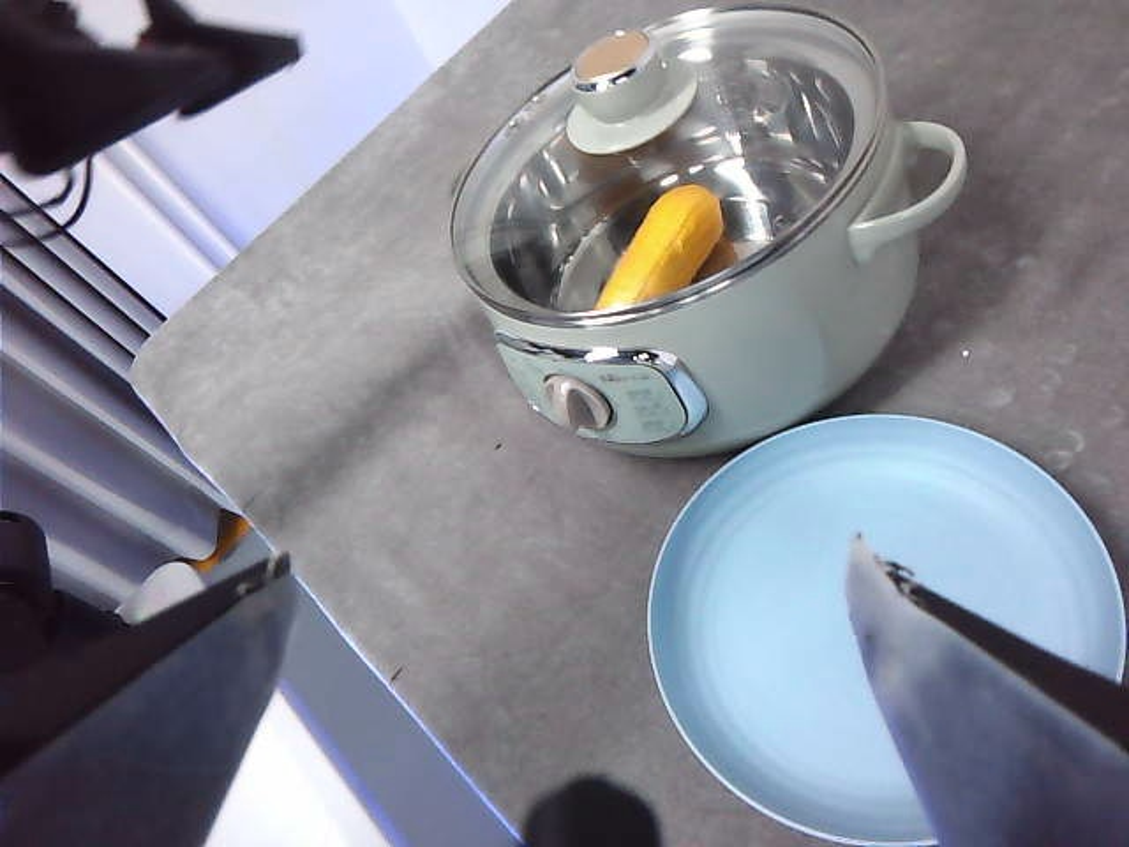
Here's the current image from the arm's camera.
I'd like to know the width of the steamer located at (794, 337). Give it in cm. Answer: 24.0cm
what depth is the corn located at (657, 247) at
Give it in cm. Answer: 45.8cm
